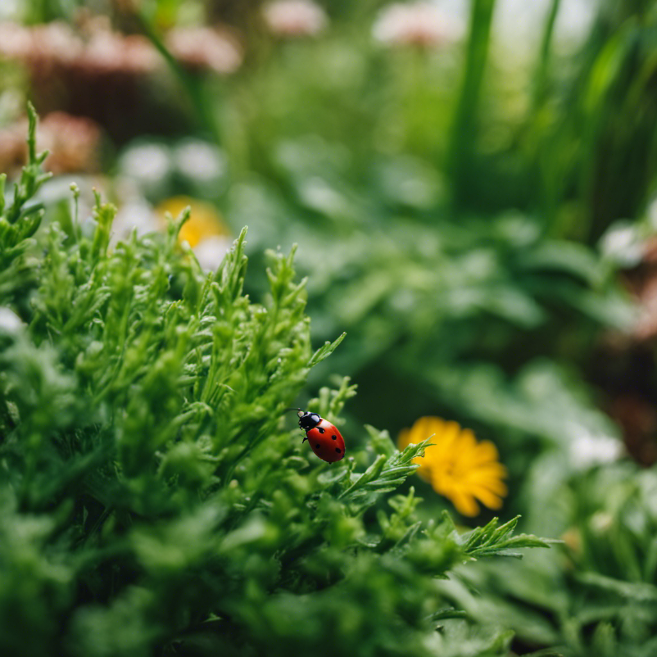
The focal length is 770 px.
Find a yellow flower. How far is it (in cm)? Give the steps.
Position in the image: (458, 464)
Opposite edges: (413, 425), (501, 504)
Apparent size = sqrt((501 - 413)^2 + (504 - 425)^2) = 118 px
Actual size: about 2.3 cm
Depth = focal length * actual size / apparent size = 770 * 2.3 / 118 = 15.0 cm
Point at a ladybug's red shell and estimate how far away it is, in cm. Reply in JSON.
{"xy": [326, 441], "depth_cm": 10.2}
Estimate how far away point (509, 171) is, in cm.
21.0
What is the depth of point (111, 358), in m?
0.10
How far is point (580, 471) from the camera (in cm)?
15.8
